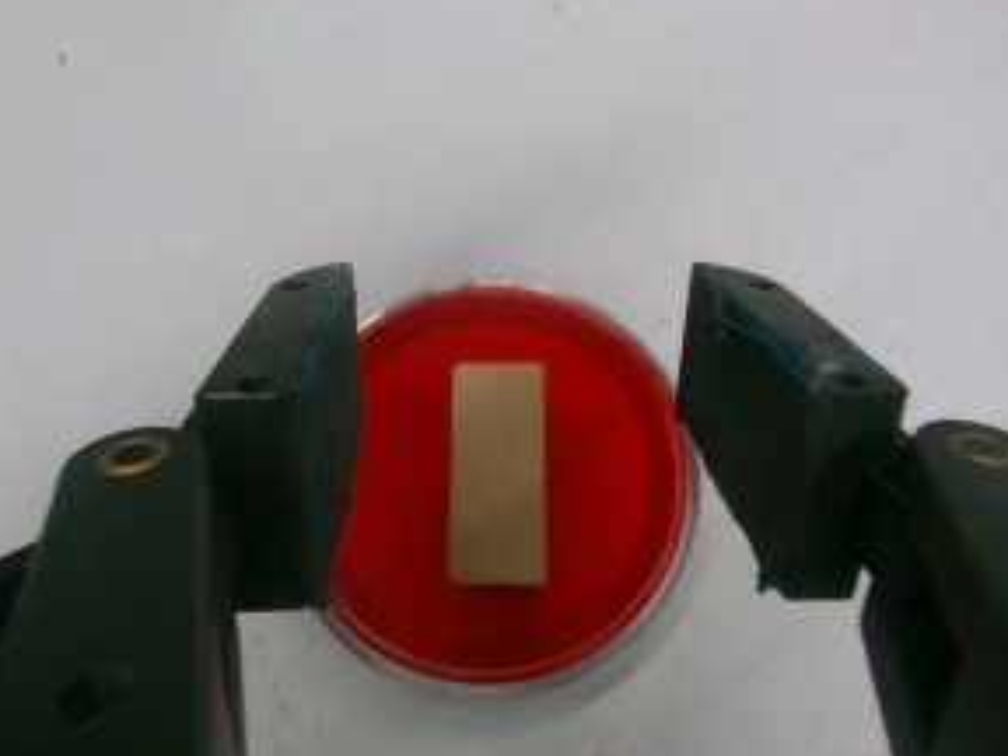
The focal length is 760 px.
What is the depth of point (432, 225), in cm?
17.7
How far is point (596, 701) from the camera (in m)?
0.14
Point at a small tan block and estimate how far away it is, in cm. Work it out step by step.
Location: (498, 474)
Endpoints: (497, 362), (497, 586)
Size in the image = 586 - 362 = 224 px
True size: about 3.6 cm
Depth = focal length * true size / size in the image = 760 * 3.6 / 224 = 12.2 cm
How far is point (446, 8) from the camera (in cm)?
19.5
